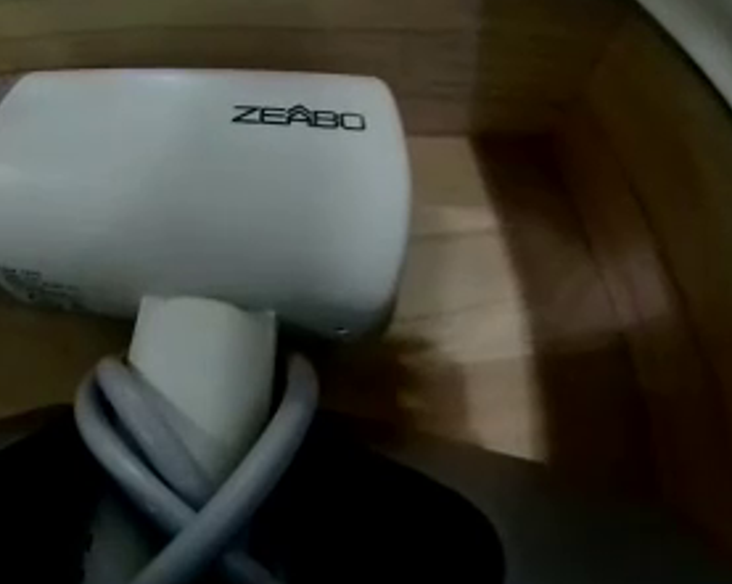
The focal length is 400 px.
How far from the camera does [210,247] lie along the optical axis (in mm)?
84

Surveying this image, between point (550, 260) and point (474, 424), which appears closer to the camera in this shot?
point (474, 424)

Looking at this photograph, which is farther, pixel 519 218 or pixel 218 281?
pixel 519 218

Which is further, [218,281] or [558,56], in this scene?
[558,56]

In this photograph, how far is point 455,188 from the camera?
177 millimetres

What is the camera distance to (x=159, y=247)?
8.2 centimetres

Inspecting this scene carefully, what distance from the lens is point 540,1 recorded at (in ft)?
0.45

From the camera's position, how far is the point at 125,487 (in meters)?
0.07

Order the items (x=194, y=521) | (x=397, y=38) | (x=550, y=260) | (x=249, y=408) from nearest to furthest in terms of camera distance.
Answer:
(x=194, y=521), (x=249, y=408), (x=397, y=38), (x=550, y=260)

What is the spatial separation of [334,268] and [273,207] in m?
0.02

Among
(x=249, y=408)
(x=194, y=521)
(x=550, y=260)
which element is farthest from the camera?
(x=550, y=260)

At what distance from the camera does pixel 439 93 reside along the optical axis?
0.16 meters

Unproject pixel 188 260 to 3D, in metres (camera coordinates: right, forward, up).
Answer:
(-0.039, 0.085, 0.006)

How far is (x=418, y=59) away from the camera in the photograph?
14.7cm

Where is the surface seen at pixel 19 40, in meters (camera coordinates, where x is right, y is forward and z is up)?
(-0.126, 0.093, 0.096)

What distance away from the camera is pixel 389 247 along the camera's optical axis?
0.09 m

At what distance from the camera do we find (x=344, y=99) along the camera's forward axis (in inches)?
3.74

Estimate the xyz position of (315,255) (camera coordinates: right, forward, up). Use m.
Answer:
(-0.011, 0.090, 0.008)

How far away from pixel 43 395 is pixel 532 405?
167 mm

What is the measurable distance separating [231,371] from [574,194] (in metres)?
0.17

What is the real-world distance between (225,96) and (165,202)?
0.03 m

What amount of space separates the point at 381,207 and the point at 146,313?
0.06 metres
